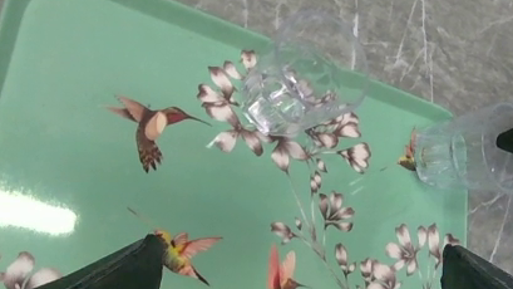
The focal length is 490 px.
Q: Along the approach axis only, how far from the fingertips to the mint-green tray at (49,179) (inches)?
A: 5.6 in forward.
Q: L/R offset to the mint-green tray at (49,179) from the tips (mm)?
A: Around 185 mm to the left.
